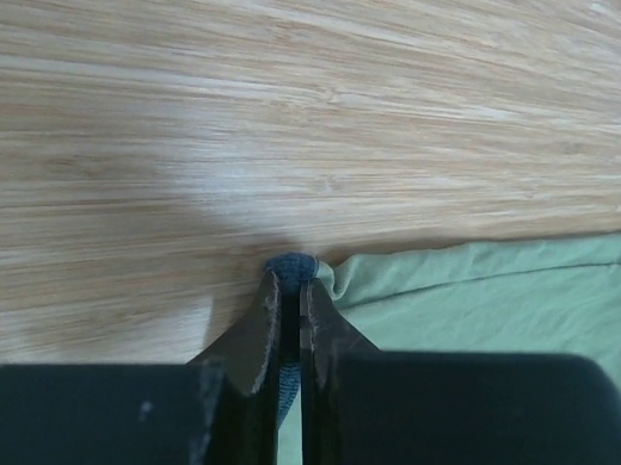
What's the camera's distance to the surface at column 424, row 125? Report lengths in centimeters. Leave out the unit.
17.3
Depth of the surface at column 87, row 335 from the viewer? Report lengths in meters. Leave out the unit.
0.130
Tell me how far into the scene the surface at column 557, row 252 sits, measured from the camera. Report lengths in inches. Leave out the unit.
9.8
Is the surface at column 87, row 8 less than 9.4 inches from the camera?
Yes
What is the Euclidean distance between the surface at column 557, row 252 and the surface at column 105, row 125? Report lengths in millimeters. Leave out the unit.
230
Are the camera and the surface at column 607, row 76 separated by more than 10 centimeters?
Yes
